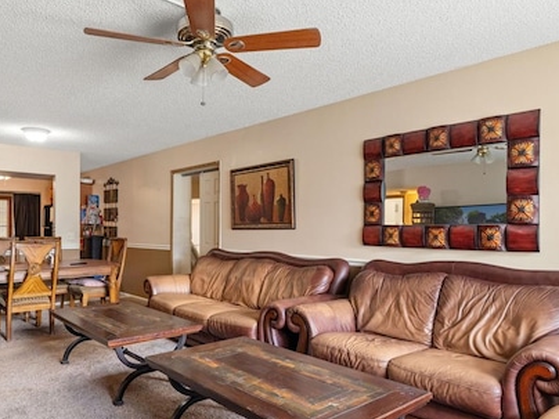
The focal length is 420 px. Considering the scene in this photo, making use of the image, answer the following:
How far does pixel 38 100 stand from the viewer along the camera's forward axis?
3764mm

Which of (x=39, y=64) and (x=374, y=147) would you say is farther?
(x=374, y=147)

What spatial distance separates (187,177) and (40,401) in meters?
3.97

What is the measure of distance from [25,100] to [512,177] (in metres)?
4.04

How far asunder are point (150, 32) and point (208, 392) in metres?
2.09

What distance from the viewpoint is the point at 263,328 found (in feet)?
10.7

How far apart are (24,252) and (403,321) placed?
356 cm

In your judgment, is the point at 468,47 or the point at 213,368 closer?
the point at 213,368

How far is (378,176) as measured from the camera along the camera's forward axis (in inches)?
145

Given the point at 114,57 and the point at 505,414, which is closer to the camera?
the point at 505,414

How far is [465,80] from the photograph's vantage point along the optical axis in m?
3.29

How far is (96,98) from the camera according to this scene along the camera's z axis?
12.5ft

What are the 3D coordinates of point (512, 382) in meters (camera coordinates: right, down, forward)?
(1.11, 0.84, 2.11)

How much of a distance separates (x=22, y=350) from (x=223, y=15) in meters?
3.40

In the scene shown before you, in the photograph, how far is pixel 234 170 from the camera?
5051 mm

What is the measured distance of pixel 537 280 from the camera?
2.77m

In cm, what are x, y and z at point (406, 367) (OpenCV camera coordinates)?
(71, 90, 242)

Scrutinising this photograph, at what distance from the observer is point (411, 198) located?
3.52 metres

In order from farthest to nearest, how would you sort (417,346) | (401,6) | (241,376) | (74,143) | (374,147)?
1. (74,143)
2. (374,147)
3. (417,346)
4. (401,6)
5. (241,376)

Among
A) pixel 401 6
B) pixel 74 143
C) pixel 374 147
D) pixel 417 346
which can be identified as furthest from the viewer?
pixel 74 143

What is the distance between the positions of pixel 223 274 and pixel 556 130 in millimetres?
3133

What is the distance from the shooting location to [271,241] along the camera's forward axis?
4606 mm

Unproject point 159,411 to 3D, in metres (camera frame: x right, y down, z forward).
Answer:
(-0.75, 1.26, 2.51)
